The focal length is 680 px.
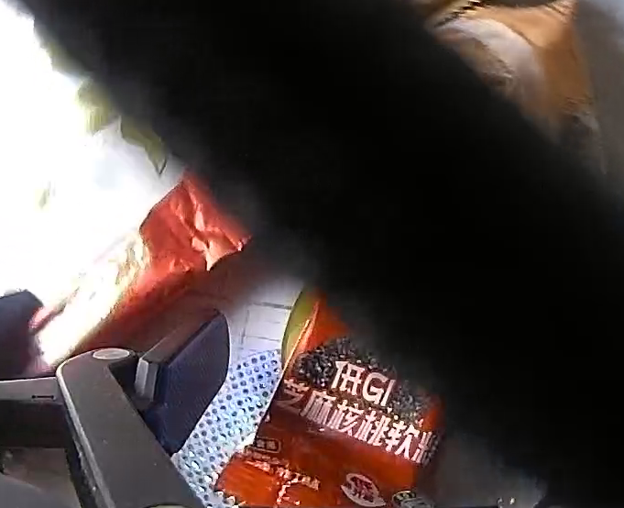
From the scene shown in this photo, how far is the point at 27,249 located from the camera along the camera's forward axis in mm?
207

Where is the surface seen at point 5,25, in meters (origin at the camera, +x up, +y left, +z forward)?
(0.088, 0.126, 0.245)

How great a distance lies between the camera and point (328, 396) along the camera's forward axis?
0.494ft

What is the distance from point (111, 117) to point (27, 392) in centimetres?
14.9

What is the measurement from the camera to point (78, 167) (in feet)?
0.701

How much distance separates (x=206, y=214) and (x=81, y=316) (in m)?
0.046

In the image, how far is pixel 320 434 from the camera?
149 millimetres

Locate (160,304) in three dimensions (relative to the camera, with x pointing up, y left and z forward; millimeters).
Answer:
(-15, 42, 185)

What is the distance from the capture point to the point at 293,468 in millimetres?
148

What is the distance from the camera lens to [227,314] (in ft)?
0.613

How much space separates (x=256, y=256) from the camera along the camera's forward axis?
190 mm

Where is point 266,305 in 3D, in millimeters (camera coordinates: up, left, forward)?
(-14, 12, 186)

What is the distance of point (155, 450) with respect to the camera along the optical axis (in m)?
0.073

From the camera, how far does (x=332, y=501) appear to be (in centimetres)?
14.5

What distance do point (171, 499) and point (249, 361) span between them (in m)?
0.118
